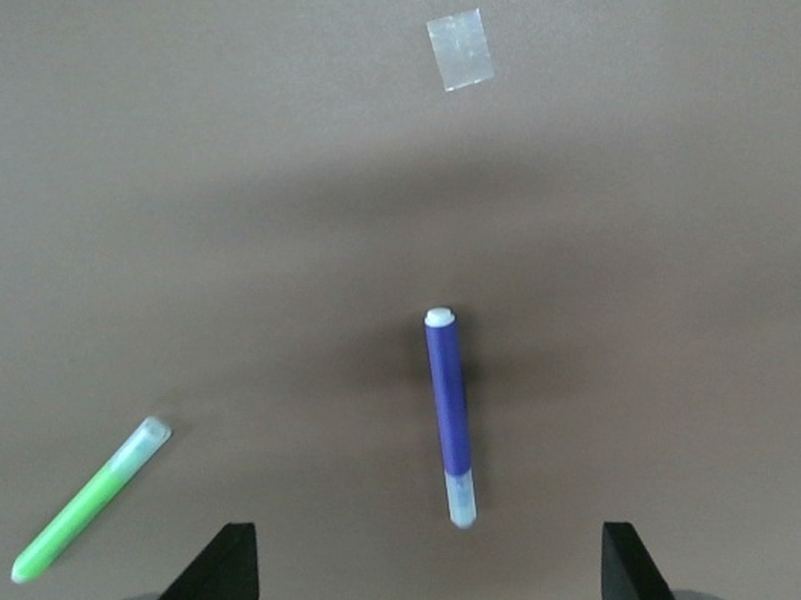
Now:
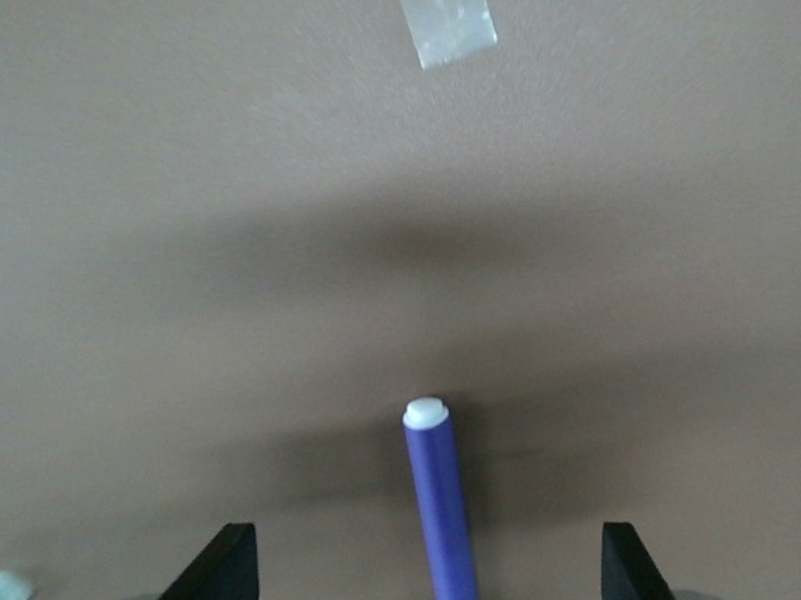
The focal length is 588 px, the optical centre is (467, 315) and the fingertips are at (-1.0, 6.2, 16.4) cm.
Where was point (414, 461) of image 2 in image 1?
[431, 347]
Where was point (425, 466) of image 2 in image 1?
[438, 351]
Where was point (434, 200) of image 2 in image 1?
[447, 174]
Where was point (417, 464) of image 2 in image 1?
[433, 349]
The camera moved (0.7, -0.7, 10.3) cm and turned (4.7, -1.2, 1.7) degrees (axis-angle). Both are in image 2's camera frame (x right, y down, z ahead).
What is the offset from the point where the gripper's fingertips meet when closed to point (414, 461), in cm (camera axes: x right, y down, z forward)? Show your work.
Same point in image 1: (431, 347)
Lens distortion: small
With the camera's turn undone = (431, 347) rotated by (-4.7, 1.2, -1.7) degrees = (445, 397)
Parallax in y = 397 − 461 = -64 px
Pixels from centre = 397 − 315 = 82 px
Depth = (focal length × move down − pixels from centre × move ahead) ÷ parallax = (588 × (-0.7) − 82 × 10.3) ÷ (-64) = (-411.6 − 844.6) ÷ (-64) = -1256.2 ÷ (-64) = 19.6 cm
Right of the camera = (x − centre x) × depth ÷ focal length = (414 − 467) × 19.6 ÷ 588 = -1.8 cm
Down from the camera = (y − centre y) × depth ÷ focal length = (461 − 315) × 19.6 ÷ 588 = 4.9 cm
From the fingertips = (right, down, depth) − fingertips = (-1.8, 4.9, 19.6) − (-1.0, 6.2, 16.4) = (-0.8, -1.3, 3.2) cm
Would closing now pinch that exact spot? no
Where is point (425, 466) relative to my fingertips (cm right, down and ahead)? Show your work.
Same point in image 1: (438, 351)
Lens distortion: small
With the camera's turn undone = (438, 351) rotated by (-4.7, 1.2, -1.7) degrees = (452, 400)
Parallax in y = 400 − 466 = -66 px
Pixels from centre = 400 − 315 = 85 px
Depth = (focal length × move down − pixels from centre × move ahead) ÷ parallax = (588 × (-0.7) − 85 × 10.3) ÷ (-66) = (-411.6 − 875.5) ÷ (-66) = -1287.1 ÷ (-66) = 19.5 cm
Right of the camera = (x − centre x) × depth ÷ focal length = (425 − 467) × 19.5 ÷ 588 = -1.4 cm
Down from the camera = (y − centre y) × depth ÷ focal length = (466 − 315) × 19.5 ÷ 588 = 5.0 cm
From the fingertips = (right, down, depth) − fingertips = (-1.4, 5.0, 19.5) − (-1.0, 6.2, 16.4) = (-0.4, -1.2, 3.1) cm
Would closing now pinch that exact spot? no
